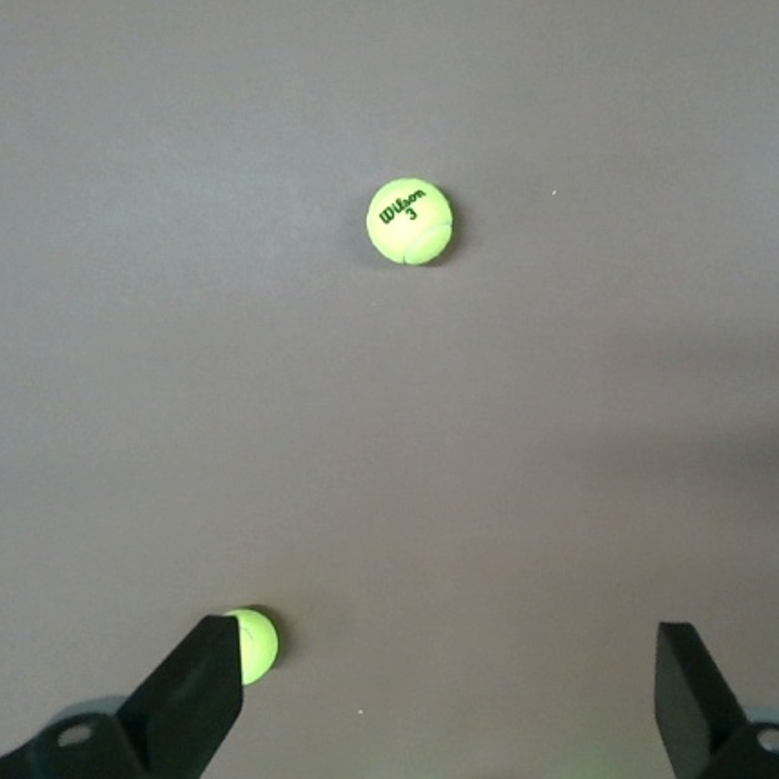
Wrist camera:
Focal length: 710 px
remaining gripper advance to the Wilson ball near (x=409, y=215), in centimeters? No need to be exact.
40 centimeters.

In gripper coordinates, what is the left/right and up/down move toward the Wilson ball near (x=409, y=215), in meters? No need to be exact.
Left: 0.06 meters, then up: 0.17 meters.

